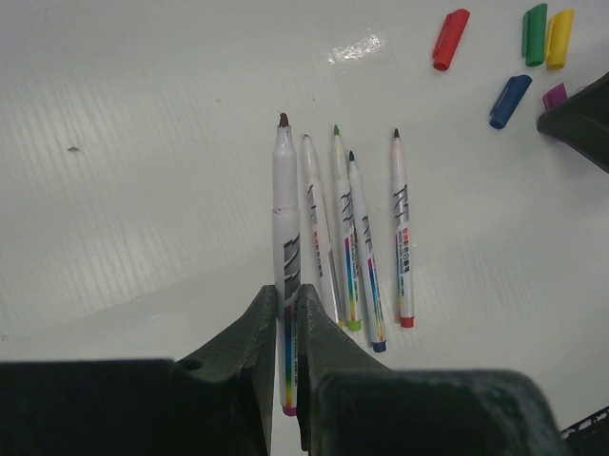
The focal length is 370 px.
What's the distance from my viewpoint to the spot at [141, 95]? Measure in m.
The camera is 0.220 m from the spot at [141, 95].
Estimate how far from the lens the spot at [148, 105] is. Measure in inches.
It's 8.7 in away.
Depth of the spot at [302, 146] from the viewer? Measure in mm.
240 mm or so.
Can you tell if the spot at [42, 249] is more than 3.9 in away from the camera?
yes
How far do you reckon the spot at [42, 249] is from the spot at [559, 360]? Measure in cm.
Around 37.0 cm.
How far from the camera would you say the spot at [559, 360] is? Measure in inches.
Around 11.3 in.
